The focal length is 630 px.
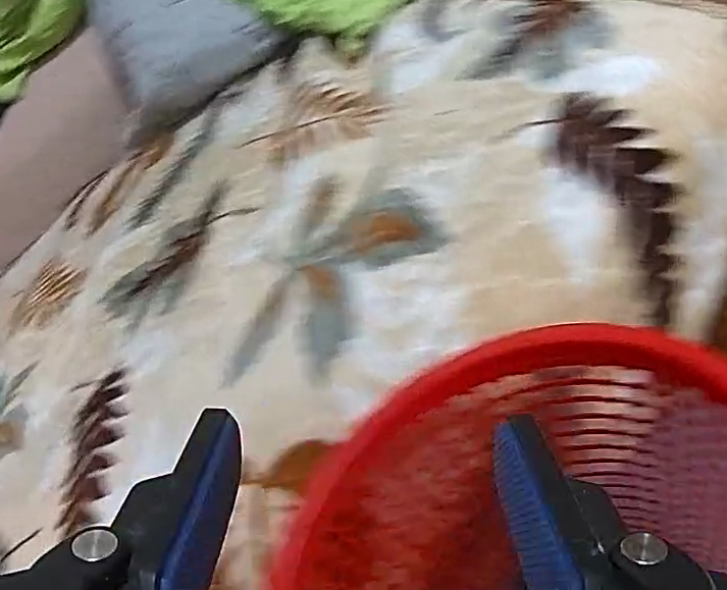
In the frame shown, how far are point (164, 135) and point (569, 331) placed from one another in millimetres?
646

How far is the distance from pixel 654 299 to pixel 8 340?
0.593 m

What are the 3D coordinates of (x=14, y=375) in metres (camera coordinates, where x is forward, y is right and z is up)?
(0.516, -0.324, -0.078)

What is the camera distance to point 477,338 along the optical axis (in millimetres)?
301

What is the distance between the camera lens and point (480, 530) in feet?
0.905

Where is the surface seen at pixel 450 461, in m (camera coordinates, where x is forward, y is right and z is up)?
(0.276, 0.039, -0.076)

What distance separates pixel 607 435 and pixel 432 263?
0.441ft

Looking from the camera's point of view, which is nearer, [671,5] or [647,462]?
[647,462]

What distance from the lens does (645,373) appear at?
0.229 meters

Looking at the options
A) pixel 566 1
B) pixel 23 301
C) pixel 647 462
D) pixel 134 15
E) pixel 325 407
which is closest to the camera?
pixel 647 462

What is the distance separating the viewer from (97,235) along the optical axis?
0.646m

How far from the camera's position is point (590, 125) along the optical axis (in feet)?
1.117

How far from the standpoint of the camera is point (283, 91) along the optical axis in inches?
24.78

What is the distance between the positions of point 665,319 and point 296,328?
0.212 metres

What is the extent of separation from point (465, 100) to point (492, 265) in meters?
0.159

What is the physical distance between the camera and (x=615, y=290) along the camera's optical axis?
1.006ft

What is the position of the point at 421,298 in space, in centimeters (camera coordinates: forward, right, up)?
(32.4, 3.0, -0.2)

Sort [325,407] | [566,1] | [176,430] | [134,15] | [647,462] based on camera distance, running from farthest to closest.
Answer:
[134,15] → [566,1] → [176,430] → [325,407] → [647,462]

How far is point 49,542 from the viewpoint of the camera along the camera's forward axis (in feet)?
1.089

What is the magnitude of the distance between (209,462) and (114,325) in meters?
0.417

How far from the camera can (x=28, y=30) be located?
0.782m

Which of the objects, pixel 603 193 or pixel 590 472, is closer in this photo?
pixel 590 472

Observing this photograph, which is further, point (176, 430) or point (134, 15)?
point (134, 15)
